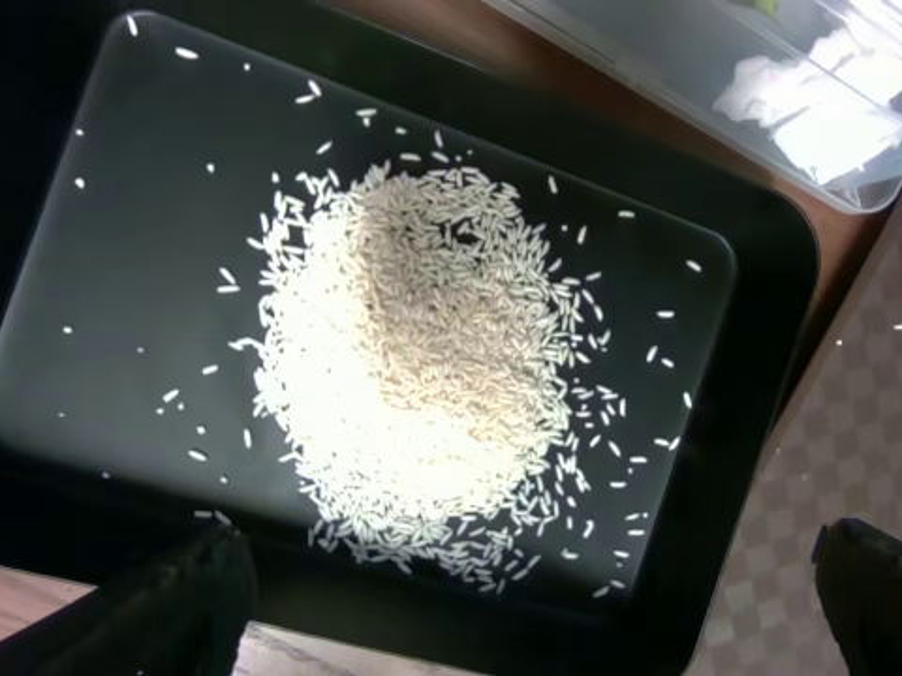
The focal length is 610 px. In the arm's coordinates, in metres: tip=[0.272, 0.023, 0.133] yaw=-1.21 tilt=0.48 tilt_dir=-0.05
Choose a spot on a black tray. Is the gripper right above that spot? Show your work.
Black tray: pixel (23, 515)
Spot straight below the gripper: (454, 421)
Error right in the image ~ -0.142 m
Error up in the image ~ -0.027 m
Image right, in the arm's axes = (cos(yaw), sin(yaw)) = (cos(-1.21), sin(-1.21)) = (0.353, -0.936)
Image up, in the arm's axes = (-sin(yaw), cos(yaw)) = (0.936, 0.353)
Move = error right * image right + error up * image up = -0.142 * (0.353, -0.936) + (-0.027) * (0.936, 0.353) = (-0.075, 0.123) m
New position = tip + move = (0.272, 0.023) + (-0.075, 0.123) = (0.197, 0.146) m
Length of the move = sqrt((-0.075)**2 + 0.123**2) = 0.144 m
Lined up (within 0.02 m)? 0.144 >= 0.02, so no
